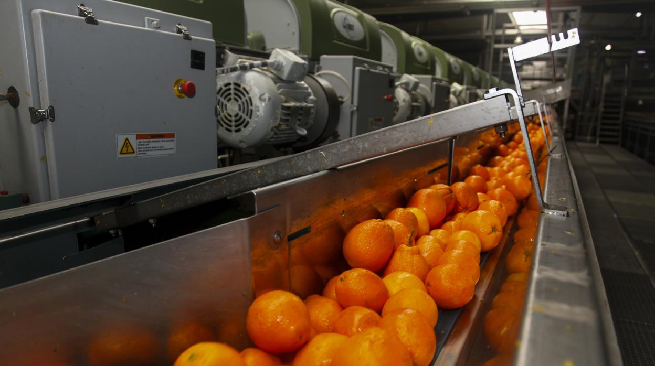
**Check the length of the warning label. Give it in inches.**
5.2 in

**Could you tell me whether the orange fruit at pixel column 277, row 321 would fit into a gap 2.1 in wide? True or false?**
false

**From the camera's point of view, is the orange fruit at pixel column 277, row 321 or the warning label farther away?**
the warning label

